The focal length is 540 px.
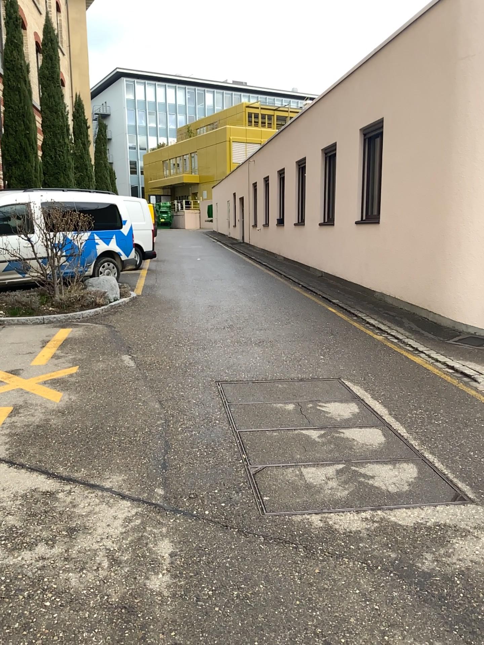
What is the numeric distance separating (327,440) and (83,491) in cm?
167

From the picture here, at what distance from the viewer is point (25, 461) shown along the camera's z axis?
3312 mm

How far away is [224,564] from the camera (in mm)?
2385

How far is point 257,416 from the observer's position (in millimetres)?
4195

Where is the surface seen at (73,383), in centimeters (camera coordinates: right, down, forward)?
(-149, 60, 477)

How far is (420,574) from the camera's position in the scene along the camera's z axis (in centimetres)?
236

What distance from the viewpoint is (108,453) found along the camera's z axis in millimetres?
3455

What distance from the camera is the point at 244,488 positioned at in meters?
3.07

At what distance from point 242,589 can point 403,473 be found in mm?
1466

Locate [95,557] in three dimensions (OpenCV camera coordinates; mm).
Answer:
(-650, 1082, 2406)

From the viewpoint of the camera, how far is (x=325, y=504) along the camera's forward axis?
293 centimetres

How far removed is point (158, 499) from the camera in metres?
2.92

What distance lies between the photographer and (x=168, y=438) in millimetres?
3721

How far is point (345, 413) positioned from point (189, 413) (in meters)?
1.23

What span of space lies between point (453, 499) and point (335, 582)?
1061mm

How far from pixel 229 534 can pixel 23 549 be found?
95 cm

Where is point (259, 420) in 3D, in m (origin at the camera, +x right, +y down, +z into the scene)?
(0.14, 0.80, 4.09)
